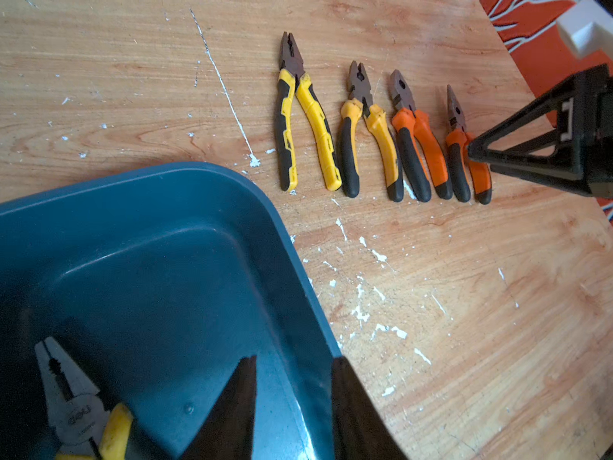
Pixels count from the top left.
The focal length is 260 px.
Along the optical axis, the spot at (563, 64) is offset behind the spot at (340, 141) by 23.5 cm.
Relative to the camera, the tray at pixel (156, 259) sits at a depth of 17.5 cm.
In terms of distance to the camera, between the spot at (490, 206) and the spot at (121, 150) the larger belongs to the spot at (490, 206).
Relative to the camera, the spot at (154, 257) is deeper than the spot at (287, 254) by 2.8 cm.
